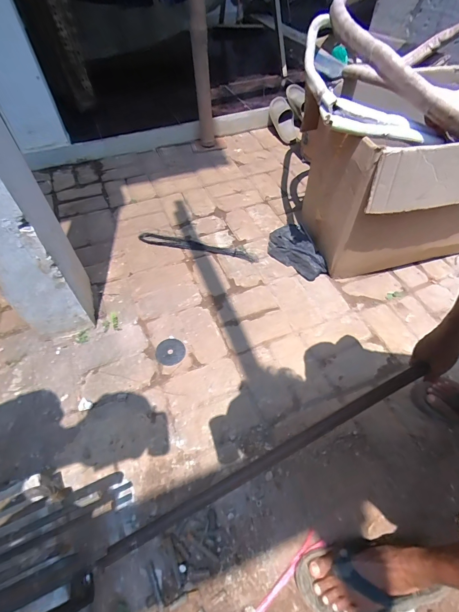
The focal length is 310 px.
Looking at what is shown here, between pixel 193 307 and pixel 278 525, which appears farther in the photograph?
pixel 193 307

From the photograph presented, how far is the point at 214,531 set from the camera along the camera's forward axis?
0.667 metres

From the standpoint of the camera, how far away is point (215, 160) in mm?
1709

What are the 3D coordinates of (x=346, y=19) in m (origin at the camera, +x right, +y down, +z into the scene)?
(0.295, -0.723, 0.792)

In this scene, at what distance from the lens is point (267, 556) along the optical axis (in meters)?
0.645

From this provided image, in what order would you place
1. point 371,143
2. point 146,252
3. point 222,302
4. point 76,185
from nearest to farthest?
point 371,143 < point 222,302 < point 146,252 < point 76,185

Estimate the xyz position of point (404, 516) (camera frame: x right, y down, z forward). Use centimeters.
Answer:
(38.4, 46.0, 68.8)

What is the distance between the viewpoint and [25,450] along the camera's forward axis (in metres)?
0.783

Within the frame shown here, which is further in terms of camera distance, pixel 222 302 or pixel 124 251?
pixel 124 251

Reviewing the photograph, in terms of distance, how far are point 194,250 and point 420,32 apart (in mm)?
1636

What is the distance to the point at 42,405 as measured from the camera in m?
0.857

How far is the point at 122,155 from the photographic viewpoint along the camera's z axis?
1.714 metres

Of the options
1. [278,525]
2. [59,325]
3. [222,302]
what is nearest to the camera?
[278,525]

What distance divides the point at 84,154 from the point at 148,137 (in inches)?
13.76

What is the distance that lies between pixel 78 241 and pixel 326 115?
1.002 metres

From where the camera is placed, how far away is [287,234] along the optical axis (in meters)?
1.214

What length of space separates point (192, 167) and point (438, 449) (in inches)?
63.30

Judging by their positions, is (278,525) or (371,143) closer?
(278,525)

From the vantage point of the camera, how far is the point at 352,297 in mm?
1066

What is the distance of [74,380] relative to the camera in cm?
88.5

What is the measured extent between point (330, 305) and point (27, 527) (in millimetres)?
930

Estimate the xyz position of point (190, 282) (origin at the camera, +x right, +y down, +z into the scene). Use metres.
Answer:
(-0.140, -0.086, 1.122)

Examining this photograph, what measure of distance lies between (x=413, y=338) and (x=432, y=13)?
1661mm
